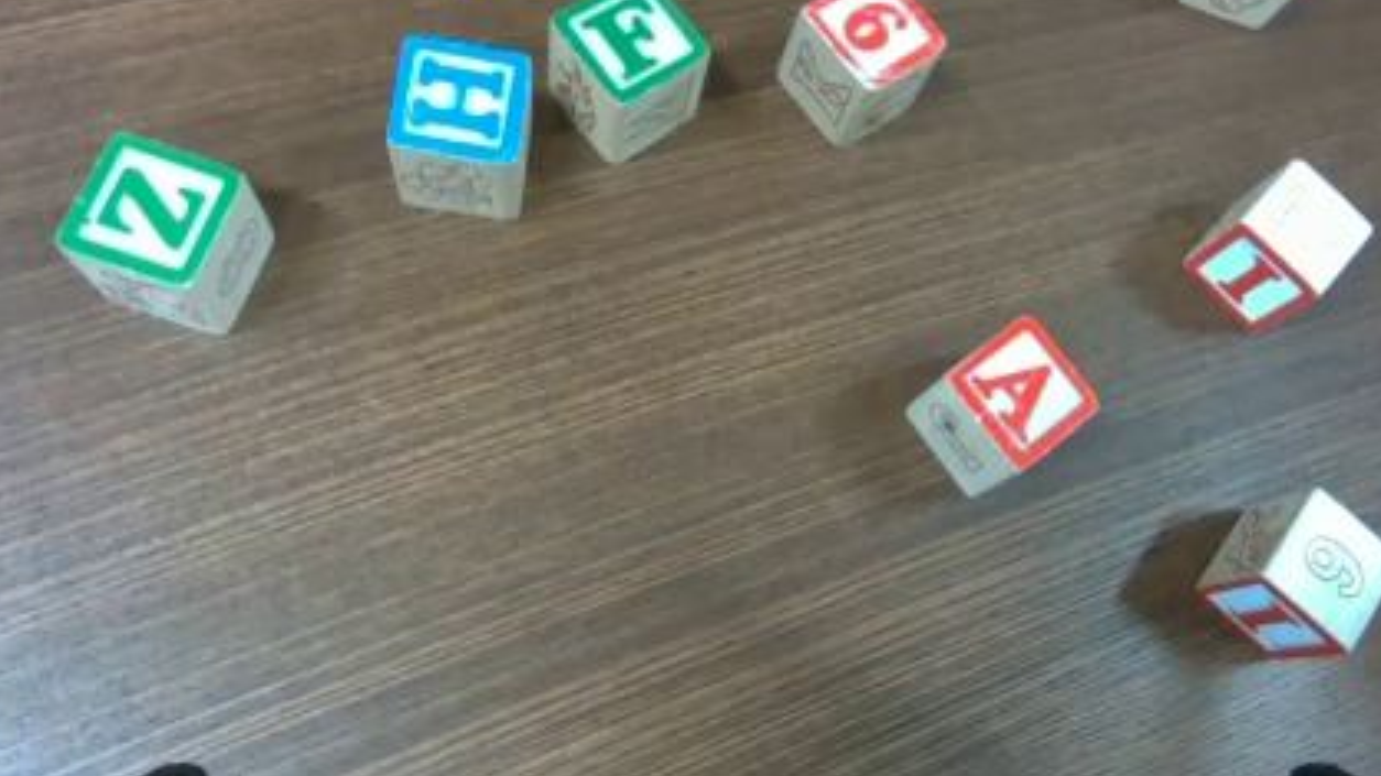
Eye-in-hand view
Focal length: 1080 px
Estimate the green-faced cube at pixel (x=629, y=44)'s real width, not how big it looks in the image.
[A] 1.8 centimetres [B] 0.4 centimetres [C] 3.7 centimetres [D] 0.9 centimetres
[C]
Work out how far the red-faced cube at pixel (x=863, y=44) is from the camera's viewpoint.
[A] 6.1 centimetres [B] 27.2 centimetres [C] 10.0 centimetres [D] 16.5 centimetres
[B]
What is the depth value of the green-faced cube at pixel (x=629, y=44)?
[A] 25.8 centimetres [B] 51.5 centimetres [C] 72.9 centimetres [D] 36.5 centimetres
[A]
